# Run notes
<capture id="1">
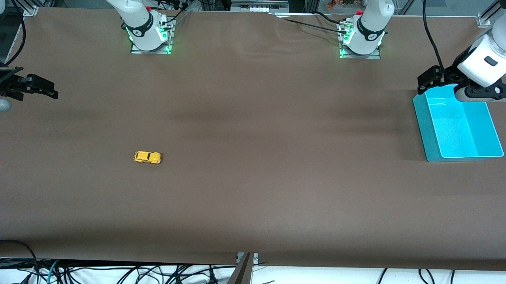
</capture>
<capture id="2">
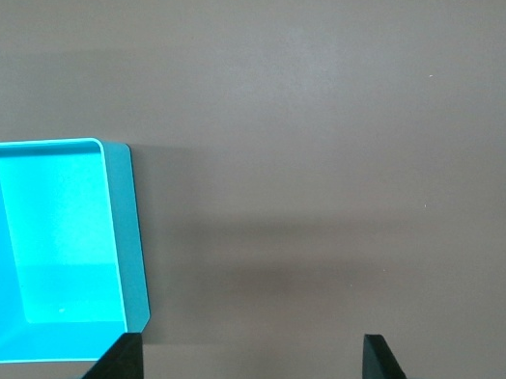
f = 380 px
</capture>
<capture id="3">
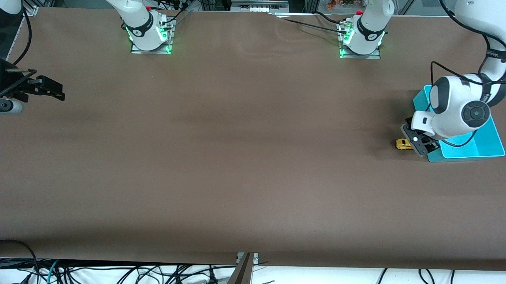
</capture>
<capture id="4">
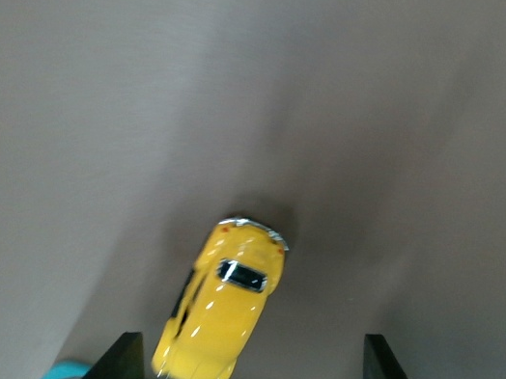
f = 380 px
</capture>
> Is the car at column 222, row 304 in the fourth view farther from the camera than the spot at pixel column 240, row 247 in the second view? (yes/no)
no
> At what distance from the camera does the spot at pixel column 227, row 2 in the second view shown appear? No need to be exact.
55 centimetres
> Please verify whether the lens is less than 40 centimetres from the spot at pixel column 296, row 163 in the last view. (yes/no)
yes
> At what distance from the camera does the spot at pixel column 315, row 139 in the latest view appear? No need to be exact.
21 centimetres
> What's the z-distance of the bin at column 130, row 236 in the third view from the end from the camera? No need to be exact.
58 centimetres
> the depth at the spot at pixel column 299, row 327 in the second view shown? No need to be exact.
62 centimetres
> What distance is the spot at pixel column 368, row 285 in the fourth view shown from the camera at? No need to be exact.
23 centimetres
